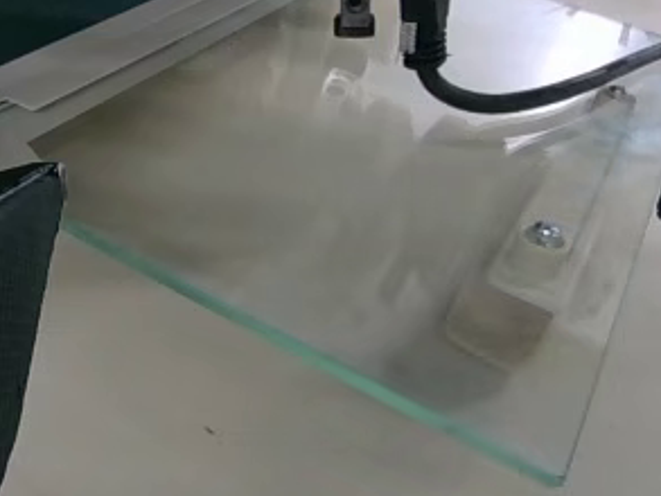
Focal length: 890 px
**How far from the camera would you say the door @ [416, 210] is?
A. 43.5 cm B. 28.2 cm**
B.

**Give me the range from the camera to pixel [441, 321].
A. 13.2 cm B. 24.4 cm C. 45.1 cm**
B.

**At what distance from the camera does pixel [389, 195] appear?
A. 13.7 cm B. 28.6 cm**
B.

**Is pixel [501, 382] or pixel [434, 156] the nearer one?
A. pixel [434, 156] B. pixel [501, 382]**
B.

**what depth is pixel [461, 98] at
A. 32.7 cm B. 60.9 cm**
A.

